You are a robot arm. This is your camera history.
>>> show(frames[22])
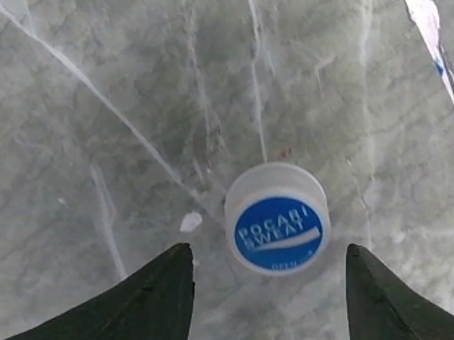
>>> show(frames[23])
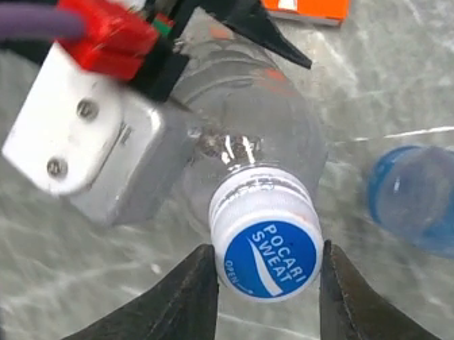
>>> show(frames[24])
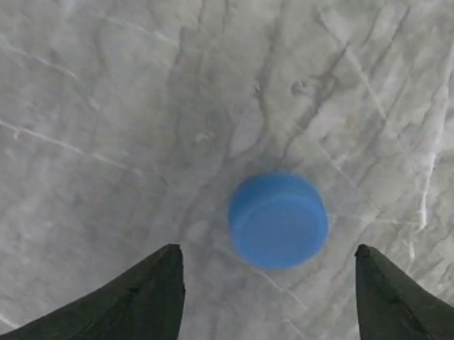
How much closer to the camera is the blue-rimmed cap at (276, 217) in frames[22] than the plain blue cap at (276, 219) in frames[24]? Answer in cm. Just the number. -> 2.5
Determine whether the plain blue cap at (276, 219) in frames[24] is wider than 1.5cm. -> yes
